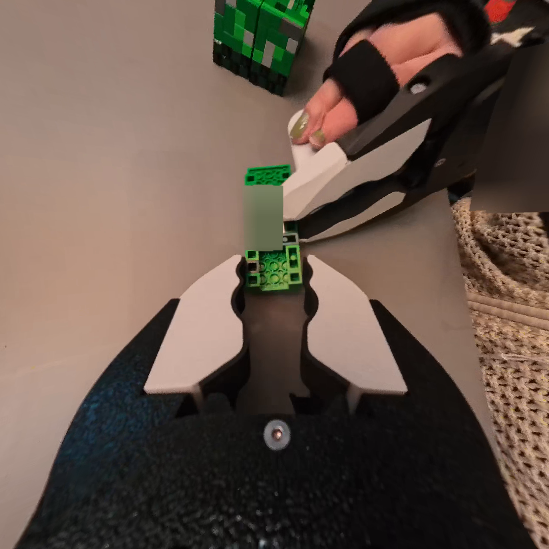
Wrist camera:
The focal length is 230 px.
From the camera, how far is pixel (x=459, y=204)? A rough figure will do. Don't use digits.
Thirty-two centimetres.
Tell which is farther away: pixel (x=117, y=321) or pixel (x=25, y=55).
Pixel (x=25, y=55).
Which is nearer in depth, pixel (x=508, y=305) or pixel (x=17, y=266)?
Pixel (x=17, y=266).
Can you tell me which is farther away, pixel (x=503, y=340) or pixel (x=491, y=226)?
Pixel (x=491, y=226).
Distance between pixel (x=503, y=340) and pixel (x=17, y=266) please
A rough figure will do. Don't use digits.
Thirty-four centimetres.
